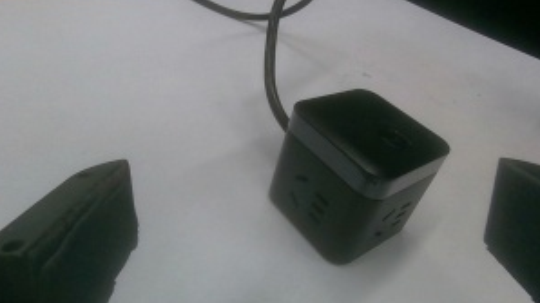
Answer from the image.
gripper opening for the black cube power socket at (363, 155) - 7 centimetres
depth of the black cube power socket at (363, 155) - 16 centimetres
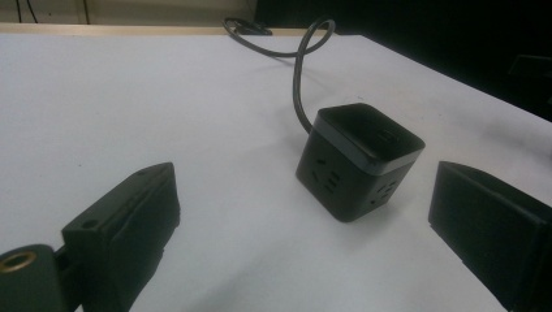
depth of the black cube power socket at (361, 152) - 17 centimetres
